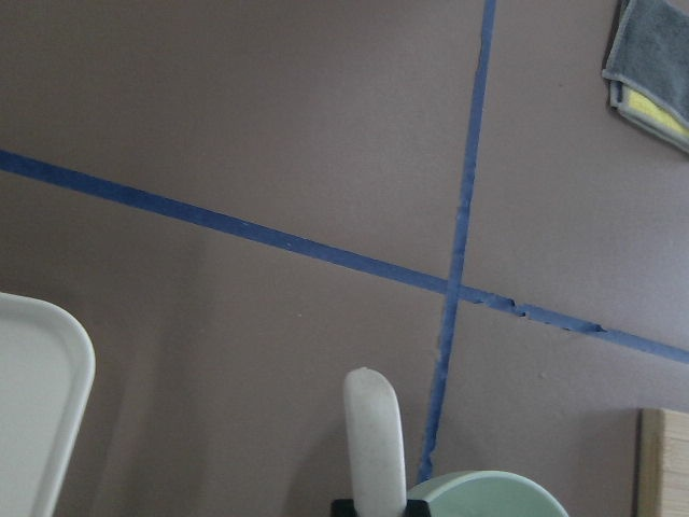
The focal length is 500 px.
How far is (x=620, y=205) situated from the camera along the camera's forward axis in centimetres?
40.1

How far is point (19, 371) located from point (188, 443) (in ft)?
0.282

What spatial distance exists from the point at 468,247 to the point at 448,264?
0.070 ft

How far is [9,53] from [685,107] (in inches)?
19.74

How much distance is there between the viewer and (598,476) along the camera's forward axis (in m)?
0.348

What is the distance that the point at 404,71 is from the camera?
0.344 metres

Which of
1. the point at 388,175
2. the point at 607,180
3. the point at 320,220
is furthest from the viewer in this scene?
the point at 607,180

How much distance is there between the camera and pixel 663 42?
438 mm

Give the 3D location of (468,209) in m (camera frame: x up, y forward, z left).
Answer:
(0.036, 0.345, -0.085)

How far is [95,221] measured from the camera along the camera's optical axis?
0.842 ft

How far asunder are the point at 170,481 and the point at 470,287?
0.212m

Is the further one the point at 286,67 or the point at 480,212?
the point at 480,212

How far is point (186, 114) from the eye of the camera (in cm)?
28.4

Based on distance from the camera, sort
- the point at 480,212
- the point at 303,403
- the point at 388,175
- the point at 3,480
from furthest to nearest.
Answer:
1. the point at 480,212
2. the point at 388,175
3. the point at 303,403
4. the point at 3,480

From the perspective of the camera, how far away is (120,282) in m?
0.256

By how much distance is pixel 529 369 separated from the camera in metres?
0.341

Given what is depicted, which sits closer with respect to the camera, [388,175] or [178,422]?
[178,422]

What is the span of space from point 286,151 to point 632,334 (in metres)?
0.294

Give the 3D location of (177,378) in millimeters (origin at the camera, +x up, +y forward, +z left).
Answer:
(-60, 259, 87)

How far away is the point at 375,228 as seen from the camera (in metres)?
0.315

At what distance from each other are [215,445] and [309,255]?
11.5 cm

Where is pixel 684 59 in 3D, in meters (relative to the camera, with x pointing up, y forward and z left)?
(0.181, 0.445, -0.303)

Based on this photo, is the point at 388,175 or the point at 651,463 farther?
the point at 651,463
